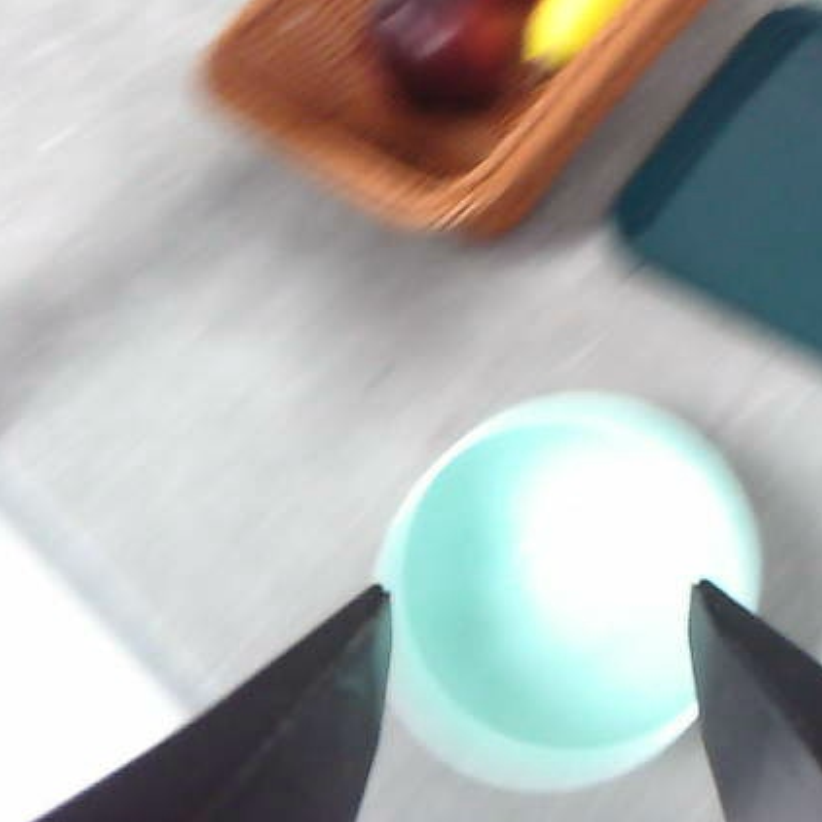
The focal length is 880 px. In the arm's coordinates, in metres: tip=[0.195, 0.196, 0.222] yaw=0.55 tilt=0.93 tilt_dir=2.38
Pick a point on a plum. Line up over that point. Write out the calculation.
Plum: pixel (447, 37)
Spot straight below the gripper: (731, 779)
Offset right in the image ≈ -0.085 m
Offset up in the image ≈ 0.303 m
Image right, in the arm's axes = (cos(yaw), sin(yaw)) = (cos(0.55), sin(0.55)) = (0.853, 0.523)
Image up, in the arm's axes = (-sin(yaw), cos(yaw)) = (-0.523, 0.853)
Move = offset right * image right + offset up * image up = -0.085 * (0.853, 0.523) + 0.303 * (-0.523, 0.853) = (-0.231, 0.214) m
Goal = tip + move = (0.195, 0.196) + (-0.231, 0.214) = (-0.036, 0.410) m
Distance to move = sqrt((-0.231)^2 + 0.214^2) = 0.315 m
Already lined up (within 0.02 m)? 0.315 >= 0.02, so no
